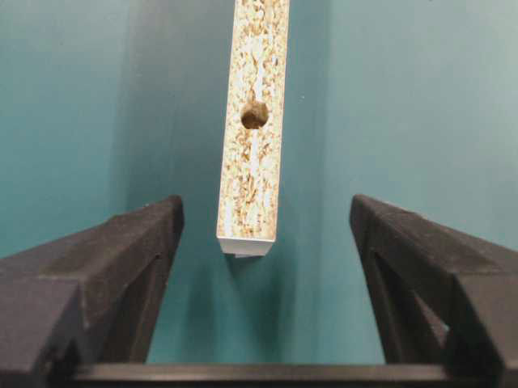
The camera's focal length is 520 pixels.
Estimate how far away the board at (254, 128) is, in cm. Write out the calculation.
Actual span ≈ 1.5 cm
Edges: (225, 126), (282, 130)
Span in the image = sqrt((282 - 225)^2 + (130 - 126)^2) = 57 px
Distance = focal length * actual span / span in the image = 520 * 1.5 / 57 = 13.7 cm
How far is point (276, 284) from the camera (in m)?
0.180
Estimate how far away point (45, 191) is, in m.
0.181
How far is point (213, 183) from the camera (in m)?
0.185
